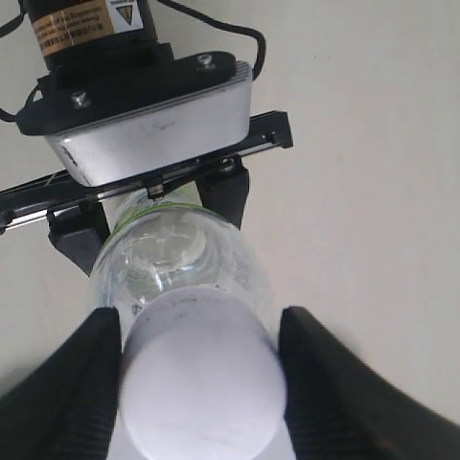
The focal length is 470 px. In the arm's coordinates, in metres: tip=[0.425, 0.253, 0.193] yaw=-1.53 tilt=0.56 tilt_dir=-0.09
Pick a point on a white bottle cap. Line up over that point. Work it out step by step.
White bottle cap: pixel (201, 379)
Going straight down, the gripper lands at: (202, 344)
Error right in the picture ≈ -0.002 m
Error up in the picture ≈ -0.005 m
Picture right, in the arm's axes = (cos(yaw), sin(yaw)) = (cos(-1.53), sin(-1.53)) = (0.041, -0.999)
Picture up, in the arm's axes = (-sin(yaw), cos(yaw)) = (0.999, 0.041)
Move = error right × picture right + error up × picture up = -0.002 × (0.041, -0.999) + (-0.005) × (0.999, 0.041) = (-0.005, 0.002) m
Target = tip + move = (0.425, 0.253) + (-0.005, 0.002) = (0.420, 0.255) m
Length of the move = √((-0.005)² + 0.002²) = 0.005 m
Lined up already (within 0.02 m)? 0.005 < 0.02, so yes
